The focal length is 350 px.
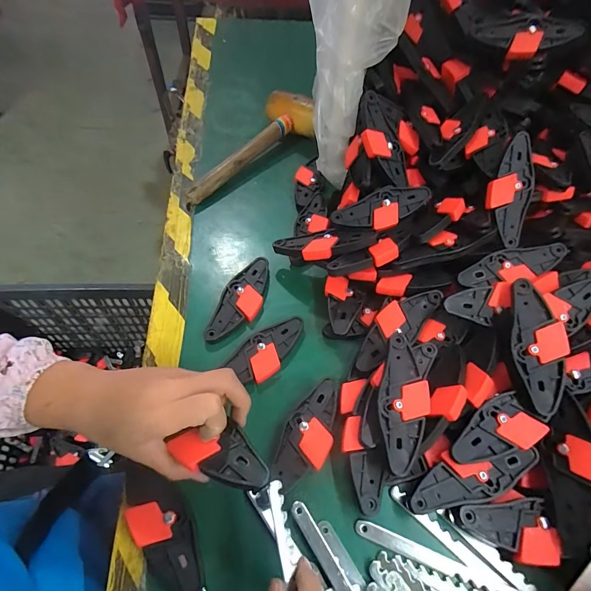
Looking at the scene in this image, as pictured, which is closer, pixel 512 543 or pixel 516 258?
pixel 512 543

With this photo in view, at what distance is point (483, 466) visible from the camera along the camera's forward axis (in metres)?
0.321

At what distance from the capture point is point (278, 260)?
47.1cm

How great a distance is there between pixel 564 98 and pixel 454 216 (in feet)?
0.816

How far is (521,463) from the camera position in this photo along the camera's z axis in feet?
1.062

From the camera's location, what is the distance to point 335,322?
400mm

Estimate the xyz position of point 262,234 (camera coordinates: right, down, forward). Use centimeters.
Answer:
(-4.7, -8.6, 49.9)

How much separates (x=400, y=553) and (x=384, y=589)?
31mm

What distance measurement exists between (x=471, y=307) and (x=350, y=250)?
14.0 centimetres

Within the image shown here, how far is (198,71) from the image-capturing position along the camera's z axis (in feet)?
2.546

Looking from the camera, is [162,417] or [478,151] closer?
[162,417]

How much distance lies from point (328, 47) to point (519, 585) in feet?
1.839

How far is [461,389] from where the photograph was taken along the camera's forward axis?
33.1cm

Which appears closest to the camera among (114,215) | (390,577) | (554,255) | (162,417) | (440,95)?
(162,417)

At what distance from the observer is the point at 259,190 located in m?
0.555

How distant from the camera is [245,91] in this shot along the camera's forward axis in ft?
2.362

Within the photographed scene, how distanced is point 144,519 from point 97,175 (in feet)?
6.069

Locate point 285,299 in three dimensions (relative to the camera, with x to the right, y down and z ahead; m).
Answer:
(-0.012, 0.005, 0.445)

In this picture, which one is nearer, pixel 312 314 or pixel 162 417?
pixel 162 417

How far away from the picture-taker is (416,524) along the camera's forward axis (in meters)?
0.318

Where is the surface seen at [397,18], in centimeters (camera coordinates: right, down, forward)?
(10.4, -28.4, 36.4)

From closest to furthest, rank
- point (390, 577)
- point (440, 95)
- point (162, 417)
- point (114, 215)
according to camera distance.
1. point (162, 417)
2. point (390, 577)
3. point (440, 95)
4. point (114, 215)

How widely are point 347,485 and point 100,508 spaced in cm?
27.4
